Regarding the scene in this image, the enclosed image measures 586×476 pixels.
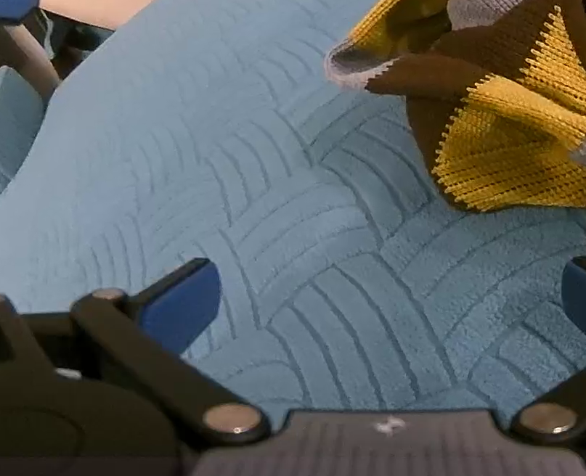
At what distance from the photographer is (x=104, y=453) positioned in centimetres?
5.7

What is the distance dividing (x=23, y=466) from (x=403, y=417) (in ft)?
0.15

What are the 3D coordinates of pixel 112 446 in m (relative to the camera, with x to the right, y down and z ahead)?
(-0.022, 0.025, 0.058)

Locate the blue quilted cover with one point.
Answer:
[274, 157]

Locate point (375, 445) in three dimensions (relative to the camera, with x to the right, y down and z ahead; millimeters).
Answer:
(8, 24, 57)

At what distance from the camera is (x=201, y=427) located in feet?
0.21

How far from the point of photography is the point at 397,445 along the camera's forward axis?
5.7 cm

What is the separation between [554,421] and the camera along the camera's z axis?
0.06 metres

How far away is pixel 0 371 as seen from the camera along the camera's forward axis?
2.69 inches

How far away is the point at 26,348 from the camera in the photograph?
3.02 inches

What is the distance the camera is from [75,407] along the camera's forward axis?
0.209ft

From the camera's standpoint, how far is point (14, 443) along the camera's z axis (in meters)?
0.06
